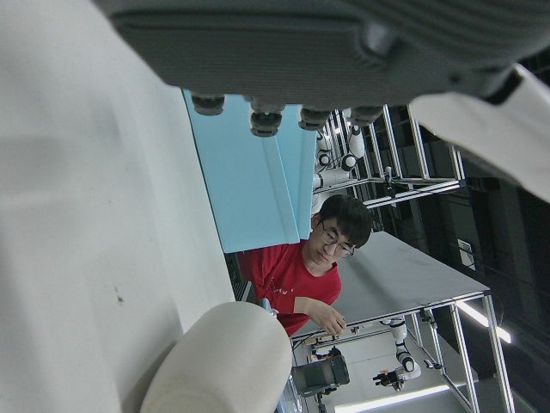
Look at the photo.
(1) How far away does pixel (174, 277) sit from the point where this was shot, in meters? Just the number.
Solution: 0.312
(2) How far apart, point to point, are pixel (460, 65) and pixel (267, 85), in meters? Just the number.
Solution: 0.053
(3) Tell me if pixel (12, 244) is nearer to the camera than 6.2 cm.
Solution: nope
